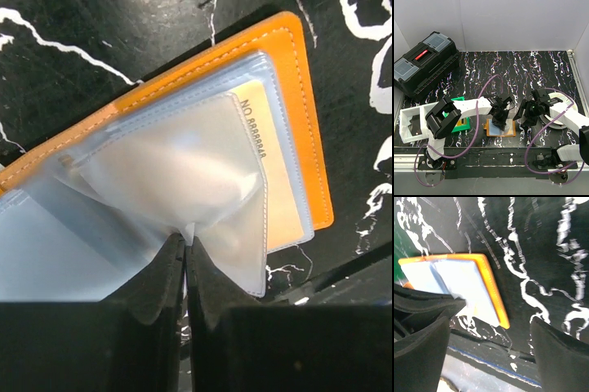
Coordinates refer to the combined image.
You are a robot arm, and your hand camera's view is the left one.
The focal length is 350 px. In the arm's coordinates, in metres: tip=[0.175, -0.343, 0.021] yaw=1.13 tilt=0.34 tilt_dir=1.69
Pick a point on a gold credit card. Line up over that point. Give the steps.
Gold credit card: pixel (281, 192)
Where the gripper would land: (180, 234)
Offset right in the image ≈ 0.038 m
Offset up in the image ≈ 0.023 m
Image right, in the arm's axes = (cos(yaw), sin(yaw)) = (cos(1.13), sin(1.13)) = (0.427, 0.904)
Image up, in the arm's axes = (-sin(yaw), cos(yaw)) = (-0.904, 0.427)
Move = offset right * image right + offset up * image up = 0.038 * (0.427, 0.904) + 0.023 * (-0.904, 0.427) = (-0.005, 0.044) m
New position = tip + move = (0.175, -0.343) + (-0.005, 0.044) = (0.170, -0.299) m
Distance to move = sqrt((-0.005)^2 + 0.044^2) = 0.044 m
Lined up already (within 0.02 m)? 0.044 >= 0.02, so no
